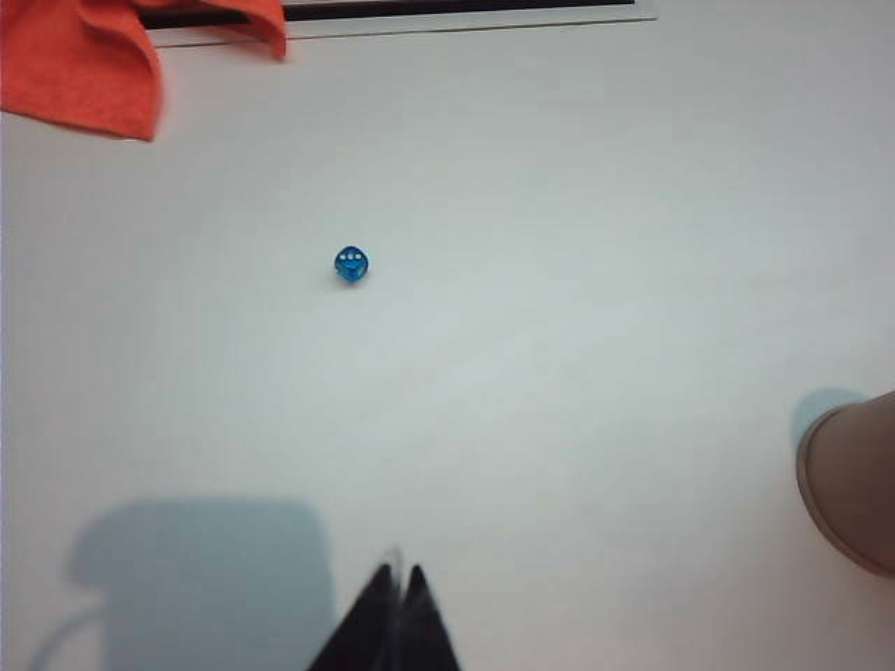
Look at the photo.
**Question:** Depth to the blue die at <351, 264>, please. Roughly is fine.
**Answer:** 0.28 metres, roughly.

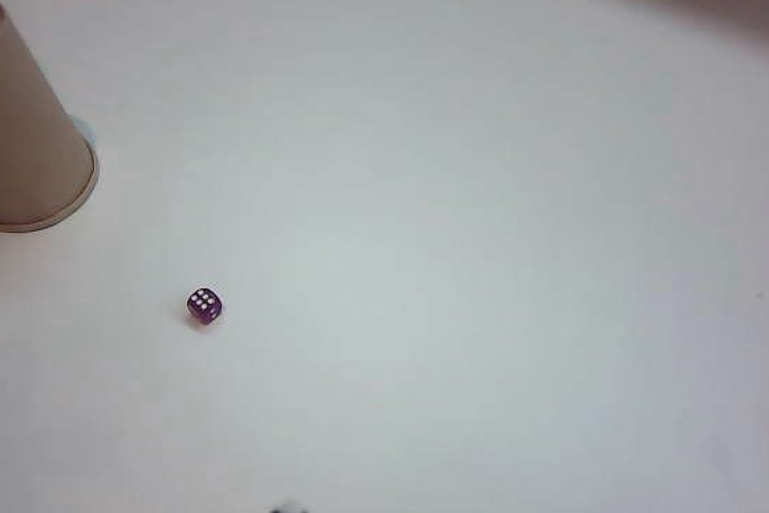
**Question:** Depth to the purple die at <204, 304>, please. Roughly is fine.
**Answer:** 0.29 metres, roughly.

